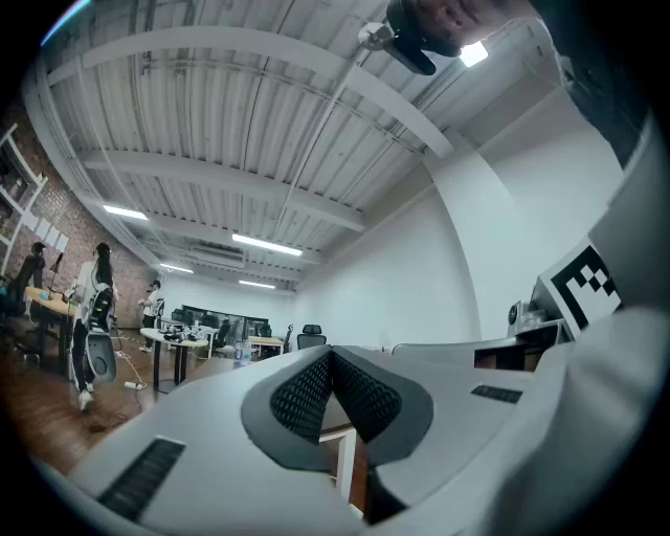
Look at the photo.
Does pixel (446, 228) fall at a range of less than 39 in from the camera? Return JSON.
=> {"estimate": false}
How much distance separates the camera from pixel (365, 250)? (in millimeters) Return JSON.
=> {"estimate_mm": 2693}
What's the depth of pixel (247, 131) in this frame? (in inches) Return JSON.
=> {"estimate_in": 51.8}
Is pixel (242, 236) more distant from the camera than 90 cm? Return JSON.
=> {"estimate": true}
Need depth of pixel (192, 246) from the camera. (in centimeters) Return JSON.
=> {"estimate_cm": 323.2}
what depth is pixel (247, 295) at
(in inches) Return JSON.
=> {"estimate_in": 192.0}
